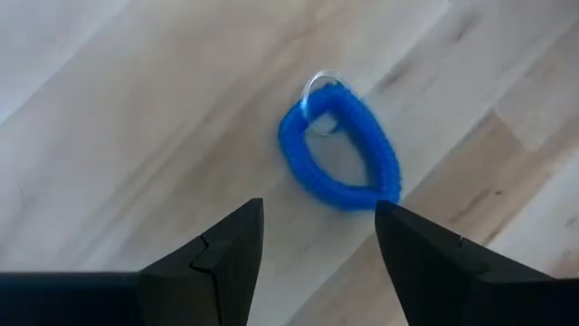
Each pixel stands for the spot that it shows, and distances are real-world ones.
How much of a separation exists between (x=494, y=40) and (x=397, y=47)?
0.147ft

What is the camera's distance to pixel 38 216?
11.2 centimetres

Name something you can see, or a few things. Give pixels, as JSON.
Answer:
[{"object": "blue coiled loop band", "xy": [339, 148]}]

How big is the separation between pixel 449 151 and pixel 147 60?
0.131m

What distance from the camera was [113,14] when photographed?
111 millimetres

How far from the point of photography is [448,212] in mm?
129

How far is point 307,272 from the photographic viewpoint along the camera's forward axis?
12.4 centimetres

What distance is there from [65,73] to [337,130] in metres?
0.108

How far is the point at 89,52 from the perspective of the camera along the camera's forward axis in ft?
0.365

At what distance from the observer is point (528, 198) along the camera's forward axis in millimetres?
132

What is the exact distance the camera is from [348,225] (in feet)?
0.408

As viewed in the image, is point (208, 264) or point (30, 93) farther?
point (30, 93)

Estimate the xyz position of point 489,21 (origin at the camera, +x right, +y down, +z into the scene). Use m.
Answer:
(0.087, -0.063, 0.127)

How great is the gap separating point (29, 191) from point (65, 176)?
0.047 ft

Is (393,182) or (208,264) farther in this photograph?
(393,182)

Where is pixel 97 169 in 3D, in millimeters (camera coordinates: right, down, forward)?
(-76, 2, 113)

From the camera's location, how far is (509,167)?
0.131m
